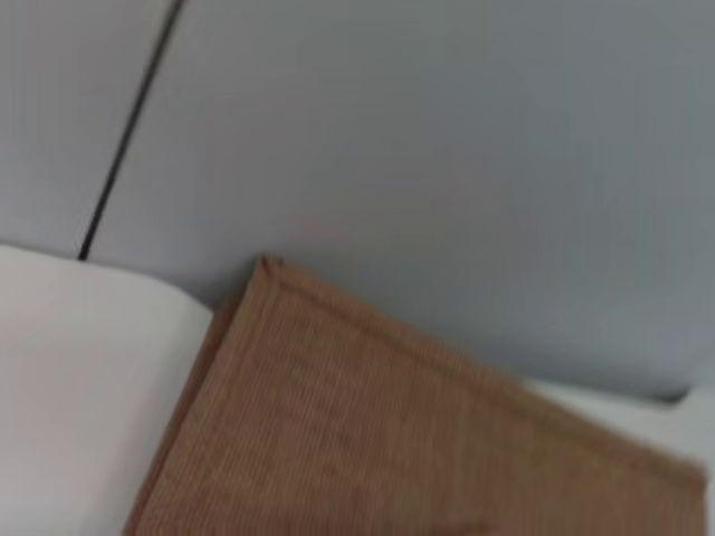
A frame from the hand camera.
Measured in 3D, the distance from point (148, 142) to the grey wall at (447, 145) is 117mm.
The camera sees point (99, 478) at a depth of 238mm.
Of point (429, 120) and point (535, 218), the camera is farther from point (535, 218).
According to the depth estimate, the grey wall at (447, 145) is 274mm from the camera.
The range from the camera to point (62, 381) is 256mm.
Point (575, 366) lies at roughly 392mm from the camera.
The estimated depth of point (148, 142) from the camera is 259mm.
